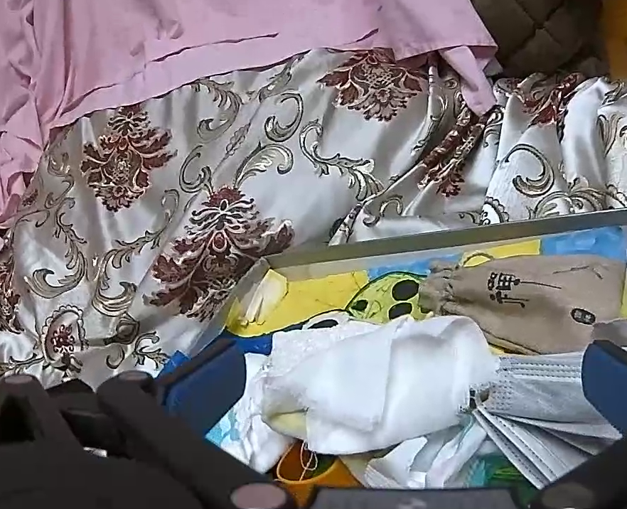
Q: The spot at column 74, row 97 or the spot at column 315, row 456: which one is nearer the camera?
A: The spot at column 315, row 456.
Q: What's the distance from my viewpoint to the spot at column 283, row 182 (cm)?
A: 59.4 centimeters.
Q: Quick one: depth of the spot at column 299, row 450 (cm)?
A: 29.5 centimeters.
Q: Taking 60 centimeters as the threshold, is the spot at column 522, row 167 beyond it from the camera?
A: Nope.
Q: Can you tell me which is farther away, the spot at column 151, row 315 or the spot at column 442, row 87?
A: The spot at column 442, row 87.
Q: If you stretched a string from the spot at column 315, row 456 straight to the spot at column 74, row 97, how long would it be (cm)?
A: 95.4 centimeters.
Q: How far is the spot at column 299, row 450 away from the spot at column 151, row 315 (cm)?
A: 31.0 centimeters.
